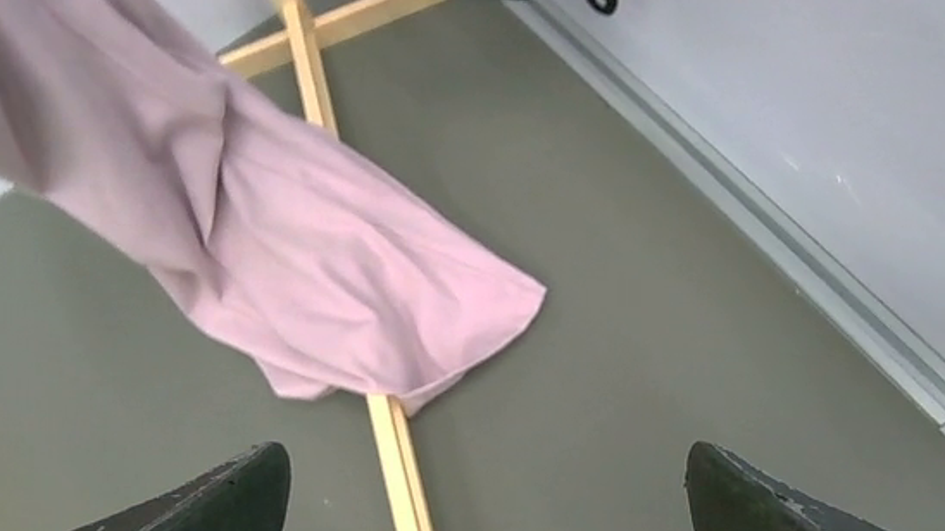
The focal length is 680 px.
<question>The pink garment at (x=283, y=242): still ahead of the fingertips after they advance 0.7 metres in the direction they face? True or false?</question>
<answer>false</answer>
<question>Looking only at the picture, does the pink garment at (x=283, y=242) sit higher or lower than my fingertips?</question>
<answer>higher</answer>
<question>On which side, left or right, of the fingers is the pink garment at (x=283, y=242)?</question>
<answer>left</answer>
